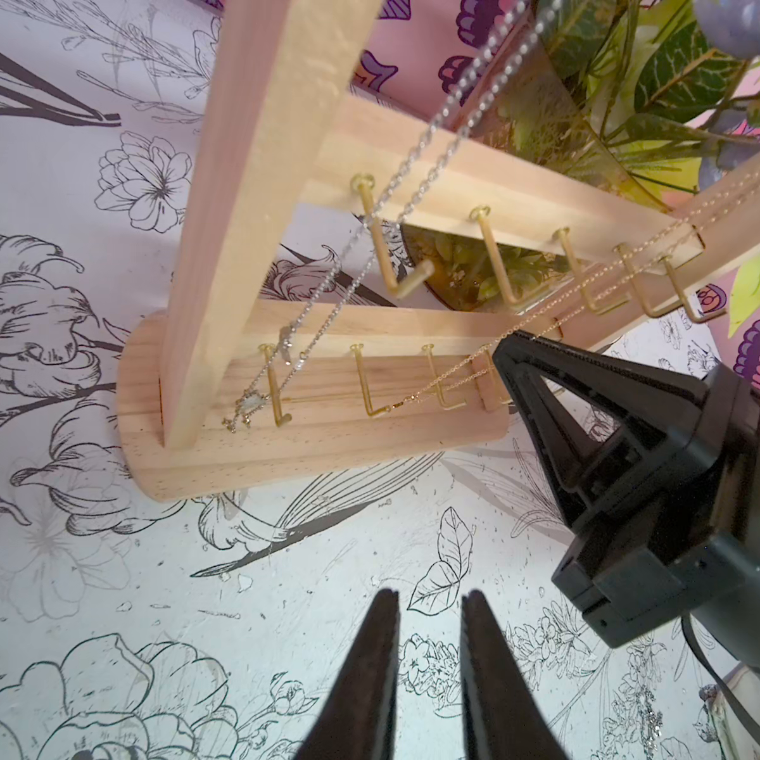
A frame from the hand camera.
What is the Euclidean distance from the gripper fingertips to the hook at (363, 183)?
Around 9.5 cm
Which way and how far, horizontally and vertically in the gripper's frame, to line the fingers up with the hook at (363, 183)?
Left by 1.7 cm, up by 8.0 cm
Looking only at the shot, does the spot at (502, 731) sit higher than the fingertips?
No
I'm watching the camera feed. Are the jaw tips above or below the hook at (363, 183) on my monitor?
Below
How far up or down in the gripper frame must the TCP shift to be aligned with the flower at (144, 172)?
Up by 7.3 cm
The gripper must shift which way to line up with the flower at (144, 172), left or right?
Left
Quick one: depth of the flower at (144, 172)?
Around 25.3 cm
